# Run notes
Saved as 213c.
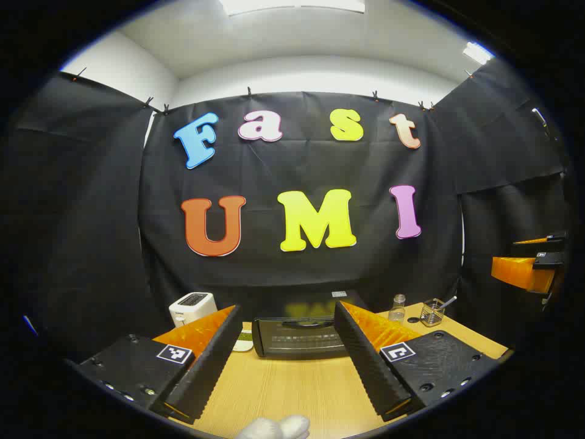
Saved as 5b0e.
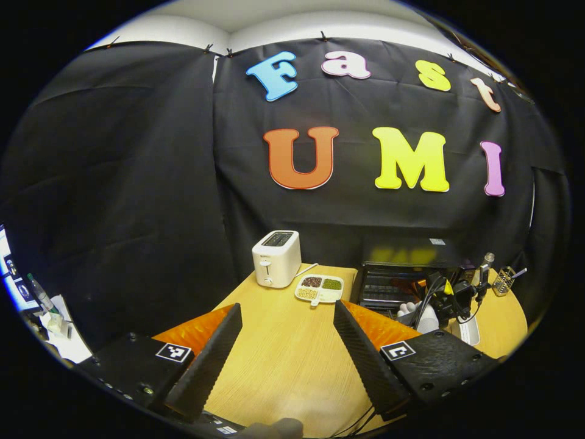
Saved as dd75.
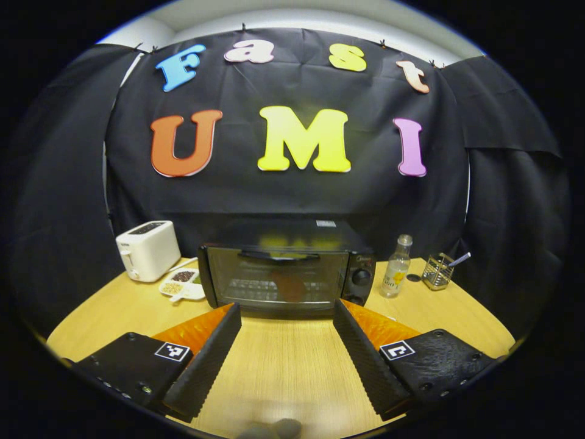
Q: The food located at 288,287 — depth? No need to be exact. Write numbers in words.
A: Thirty-three centimetres
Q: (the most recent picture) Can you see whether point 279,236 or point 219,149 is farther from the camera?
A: Point 219,149
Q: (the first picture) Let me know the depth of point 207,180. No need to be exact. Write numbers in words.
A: Eighty-three centimetres
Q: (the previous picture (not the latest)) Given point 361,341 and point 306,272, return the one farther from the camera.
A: Point 306,272
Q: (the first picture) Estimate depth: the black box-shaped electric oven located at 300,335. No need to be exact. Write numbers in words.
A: Forty-one centimetres
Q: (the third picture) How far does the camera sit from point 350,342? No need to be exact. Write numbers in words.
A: Ten centimetres
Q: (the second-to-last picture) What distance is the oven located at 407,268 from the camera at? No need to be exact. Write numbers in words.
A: Thirty-seven centimetres
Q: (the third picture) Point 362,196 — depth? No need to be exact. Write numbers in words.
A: Sixty-eight centimetres
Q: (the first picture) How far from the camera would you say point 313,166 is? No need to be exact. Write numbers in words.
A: Eighty-seven centimetres
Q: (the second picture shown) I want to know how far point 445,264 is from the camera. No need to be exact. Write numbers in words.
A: Thirty-five centimetres
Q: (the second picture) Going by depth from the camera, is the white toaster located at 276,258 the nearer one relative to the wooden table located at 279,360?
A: Nope
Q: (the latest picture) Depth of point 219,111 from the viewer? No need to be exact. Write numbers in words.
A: Fifty-nine centimetres
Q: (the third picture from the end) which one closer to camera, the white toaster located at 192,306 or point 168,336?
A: Point 168,336
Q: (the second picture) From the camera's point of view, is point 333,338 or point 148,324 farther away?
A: Point 148,324
